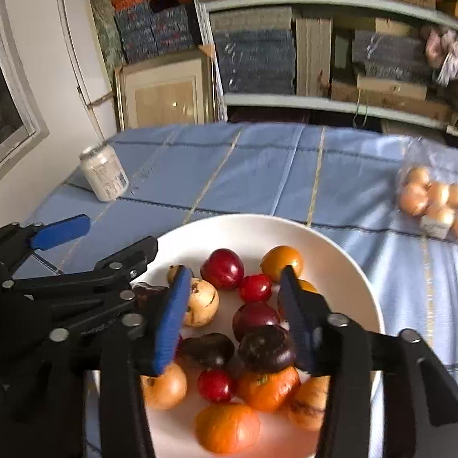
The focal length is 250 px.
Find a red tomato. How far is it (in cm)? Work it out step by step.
Position in the image: (254, 288)
Endpoints: (238, 288), (271, 287)
Size in pixels = sqrt((271 - 238)^2 + (288 - 287)^2) = 33 px
Actual size ≈ 2.9 cm
Depth = focal length * actual size / size in pixels = 250 * 2.9 / 33 = 22.0 cm
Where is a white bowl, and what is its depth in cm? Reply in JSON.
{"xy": [343, 277], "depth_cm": 21.0}
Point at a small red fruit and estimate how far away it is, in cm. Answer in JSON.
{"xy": [214, 385], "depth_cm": 15.2}
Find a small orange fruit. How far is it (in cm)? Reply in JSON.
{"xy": [263, 392], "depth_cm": 13.8}
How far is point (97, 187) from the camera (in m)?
0.369
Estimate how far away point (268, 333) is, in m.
0.156
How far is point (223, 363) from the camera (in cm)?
16.0
